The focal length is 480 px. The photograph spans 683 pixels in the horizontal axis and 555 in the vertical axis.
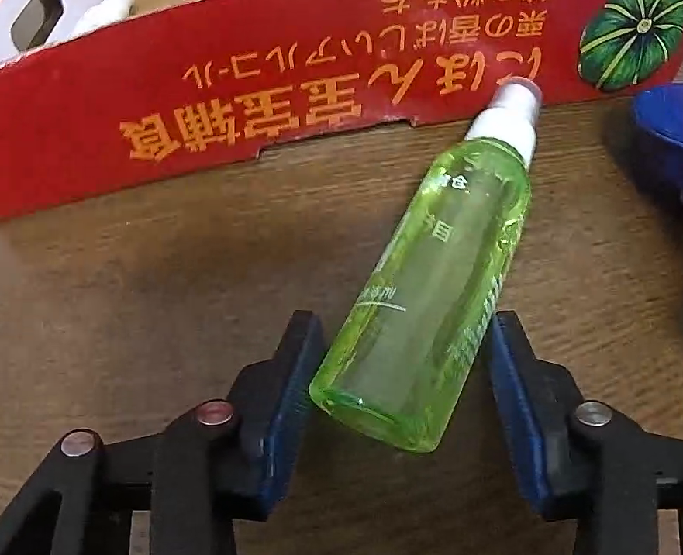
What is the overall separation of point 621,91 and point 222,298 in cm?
18.0

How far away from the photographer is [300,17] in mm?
121

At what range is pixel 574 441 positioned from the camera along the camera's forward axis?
7.2cm

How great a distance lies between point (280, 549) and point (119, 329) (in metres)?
0.082

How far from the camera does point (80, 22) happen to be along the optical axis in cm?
20.3

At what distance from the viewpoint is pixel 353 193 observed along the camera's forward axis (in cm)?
16.0

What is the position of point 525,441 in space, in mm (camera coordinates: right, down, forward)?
(32, 31, 79)

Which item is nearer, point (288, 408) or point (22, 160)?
point (288, 408)

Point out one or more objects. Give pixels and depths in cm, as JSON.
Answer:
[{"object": "red box", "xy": [250, 111], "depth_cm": 15.0}]

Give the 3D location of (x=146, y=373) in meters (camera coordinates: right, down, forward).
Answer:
(-0.059, 0.030, 0.134)

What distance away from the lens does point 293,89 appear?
5.71 inches

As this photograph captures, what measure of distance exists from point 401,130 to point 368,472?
0.122 m

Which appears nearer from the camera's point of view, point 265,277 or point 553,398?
point 553,398

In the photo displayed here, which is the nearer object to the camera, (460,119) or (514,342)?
(514,342)

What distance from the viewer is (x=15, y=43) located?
17.6cm

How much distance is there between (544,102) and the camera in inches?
6.66

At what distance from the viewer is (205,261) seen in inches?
5.99

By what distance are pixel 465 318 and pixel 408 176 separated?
0.073 m
